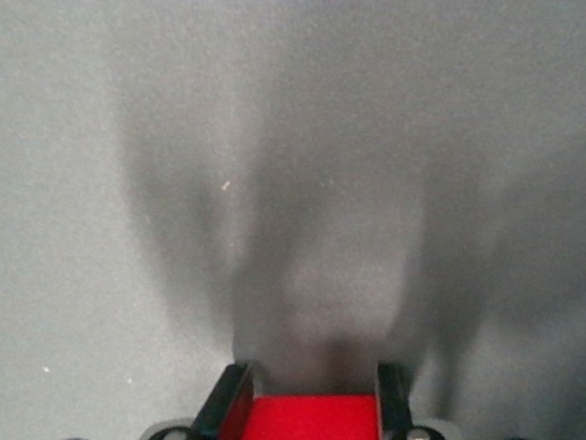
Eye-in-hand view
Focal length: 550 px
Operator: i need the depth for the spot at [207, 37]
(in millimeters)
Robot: 130 mm
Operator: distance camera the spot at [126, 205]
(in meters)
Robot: 0.146 m
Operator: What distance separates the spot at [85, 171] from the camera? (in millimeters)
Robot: 144 mm
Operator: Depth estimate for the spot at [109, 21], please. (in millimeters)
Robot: 131 mm
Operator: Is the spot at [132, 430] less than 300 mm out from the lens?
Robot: Yes
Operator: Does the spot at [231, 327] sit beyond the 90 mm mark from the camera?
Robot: Yes
